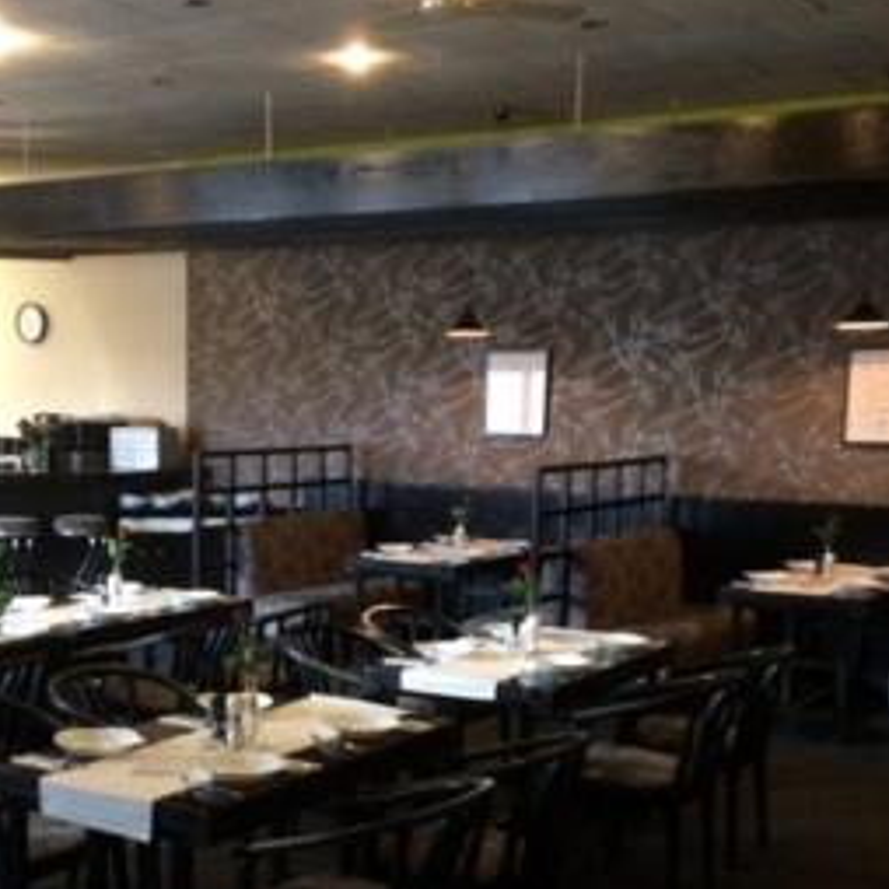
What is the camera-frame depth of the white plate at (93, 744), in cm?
384.0
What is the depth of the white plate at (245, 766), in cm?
363.9
